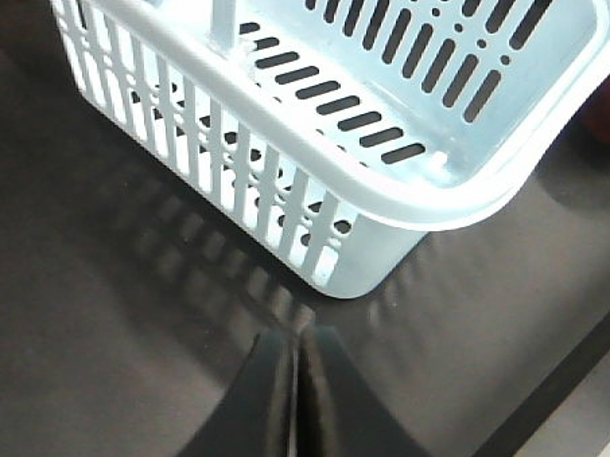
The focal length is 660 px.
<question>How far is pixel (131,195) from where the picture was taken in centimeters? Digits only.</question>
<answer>38.2</answer>
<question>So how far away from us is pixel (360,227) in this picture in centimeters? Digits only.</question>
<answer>28.2</answer>
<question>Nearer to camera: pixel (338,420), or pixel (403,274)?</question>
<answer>pixel (338,420)</answer>
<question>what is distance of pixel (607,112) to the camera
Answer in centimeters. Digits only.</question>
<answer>43.0</answer>
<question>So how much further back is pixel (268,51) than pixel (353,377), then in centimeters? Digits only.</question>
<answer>34.9</answer>
